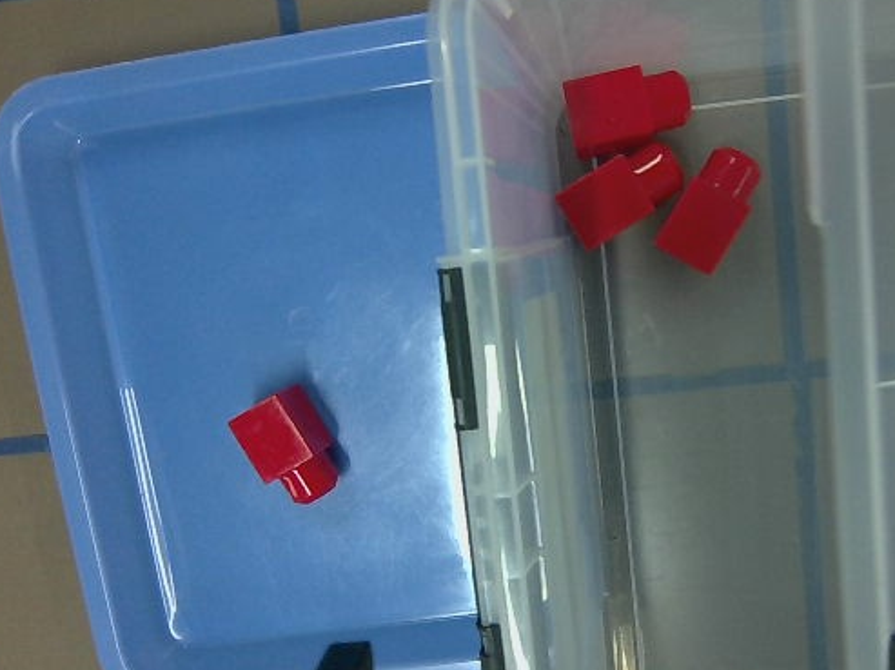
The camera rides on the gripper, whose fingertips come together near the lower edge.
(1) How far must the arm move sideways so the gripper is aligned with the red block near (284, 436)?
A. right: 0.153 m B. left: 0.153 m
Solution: B.
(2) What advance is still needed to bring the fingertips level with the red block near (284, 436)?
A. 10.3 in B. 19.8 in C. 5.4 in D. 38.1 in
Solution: A.
